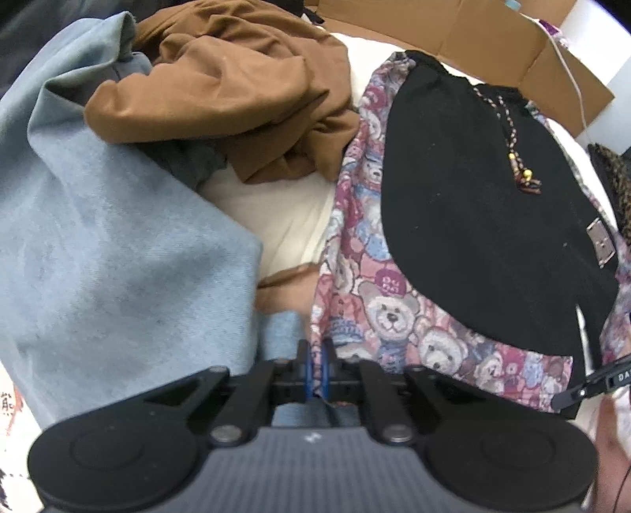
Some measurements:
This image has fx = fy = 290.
From where the picture was taken, point column 475, row 146 is about thirty-two centimetres away.
The picture puts point column 397, row 293 at a depth of twenty-three centimetres.
The camera sees point column 301, row 128 at a depth of twenty centimetres.
Measured in 3D, the distance from point column 176, row 274 to point column 475, row 146 is thirty-eight centimetres.
For point column 249, row 107 versus point column 493, row 89, the deeper object is point column 493, row 89.
In this image, the depth of point column 176, row 274 is roughly fourteen centimetres.
Relative to the camera, point column 417, row 122 sits at a depth of thirty-one centimetres.
